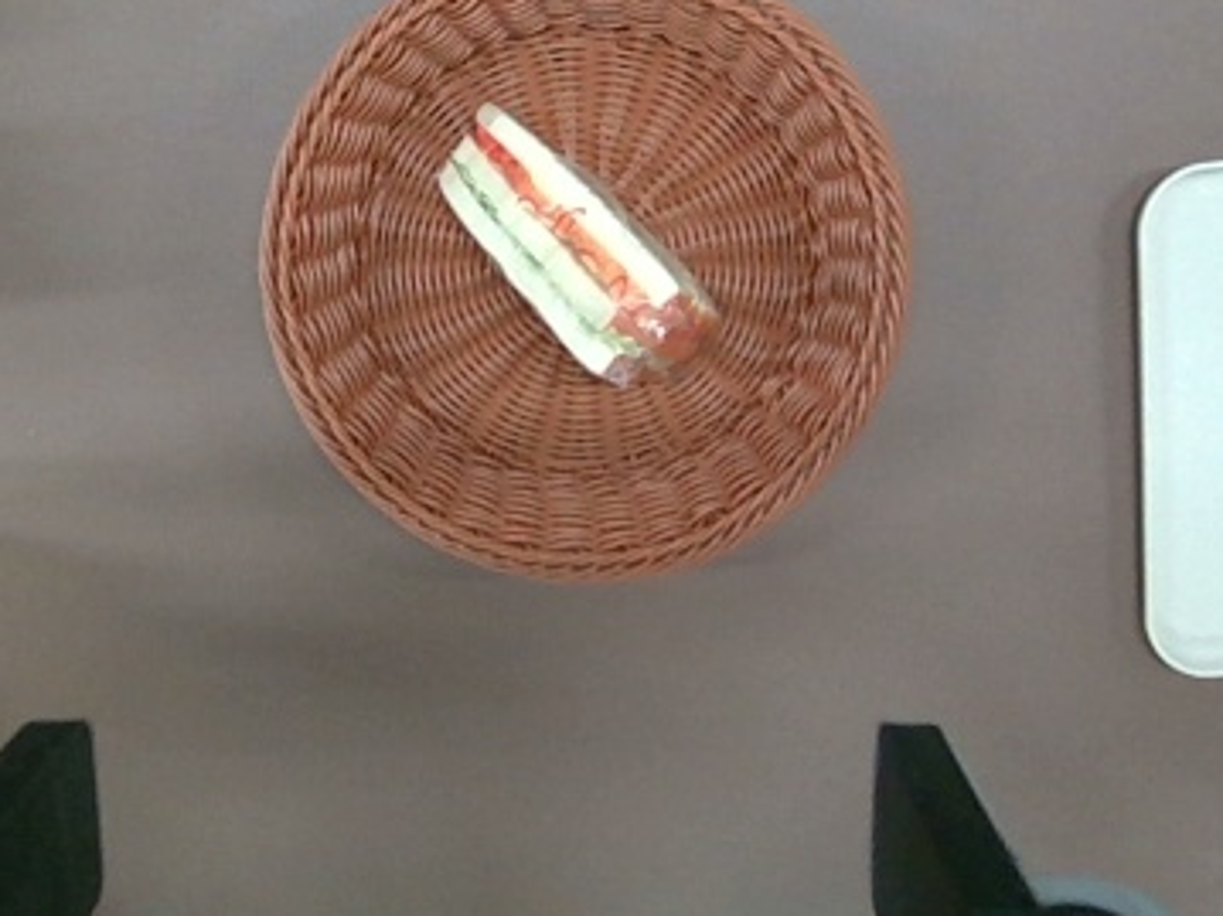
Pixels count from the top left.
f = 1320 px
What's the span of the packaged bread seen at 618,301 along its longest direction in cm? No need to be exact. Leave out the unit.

13

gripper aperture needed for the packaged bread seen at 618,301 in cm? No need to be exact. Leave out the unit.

6

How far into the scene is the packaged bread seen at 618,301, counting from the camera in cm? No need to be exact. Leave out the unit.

54

